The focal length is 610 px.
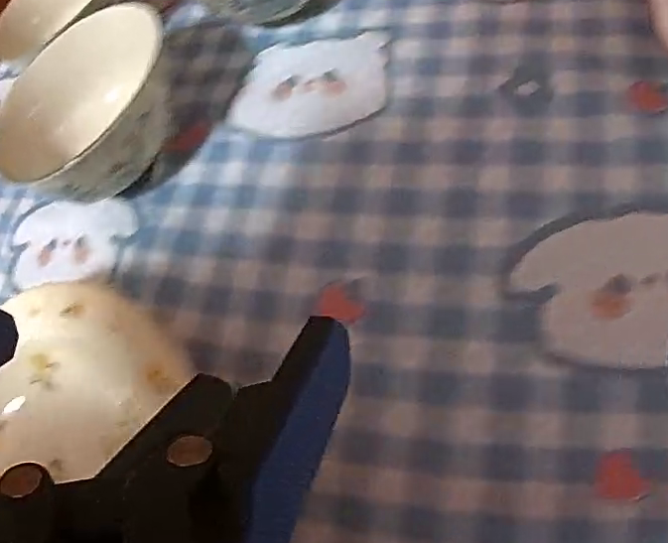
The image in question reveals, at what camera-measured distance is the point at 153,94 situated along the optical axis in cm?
29.4

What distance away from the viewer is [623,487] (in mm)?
202

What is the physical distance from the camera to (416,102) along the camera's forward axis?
12.22 inches

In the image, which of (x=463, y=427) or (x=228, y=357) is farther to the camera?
(x=228, y=357)

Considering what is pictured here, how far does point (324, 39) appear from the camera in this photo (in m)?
0.357

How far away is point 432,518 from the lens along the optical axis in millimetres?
226

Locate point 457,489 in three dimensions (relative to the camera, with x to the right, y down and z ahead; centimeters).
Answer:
(4.3, 8.7, 22.7)

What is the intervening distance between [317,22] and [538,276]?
222mm

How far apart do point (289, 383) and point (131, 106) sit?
0.223m

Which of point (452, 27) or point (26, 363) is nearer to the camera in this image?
point (26, 363)

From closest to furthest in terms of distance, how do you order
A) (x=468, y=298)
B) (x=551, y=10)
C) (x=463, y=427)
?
(x=463, y=427), (x=468, y=298), (x=551, y=10)

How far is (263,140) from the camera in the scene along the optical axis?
33.6 cm

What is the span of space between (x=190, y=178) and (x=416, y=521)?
8.67 inches

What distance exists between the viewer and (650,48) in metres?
0.273

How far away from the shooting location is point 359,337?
268 mm

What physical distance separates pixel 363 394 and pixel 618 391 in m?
0.104

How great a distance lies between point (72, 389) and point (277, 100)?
0.196 metres

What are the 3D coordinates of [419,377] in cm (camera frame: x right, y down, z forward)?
(3.4, 4.4, 25.1)

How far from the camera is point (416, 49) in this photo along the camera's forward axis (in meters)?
0.327

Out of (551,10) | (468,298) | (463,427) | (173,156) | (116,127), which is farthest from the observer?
(173,156)

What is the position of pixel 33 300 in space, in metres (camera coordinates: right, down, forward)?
(-0.155, 0.020, 0.286)

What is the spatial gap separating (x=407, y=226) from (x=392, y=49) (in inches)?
4.62

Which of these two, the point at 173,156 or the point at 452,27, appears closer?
the point at 452,27
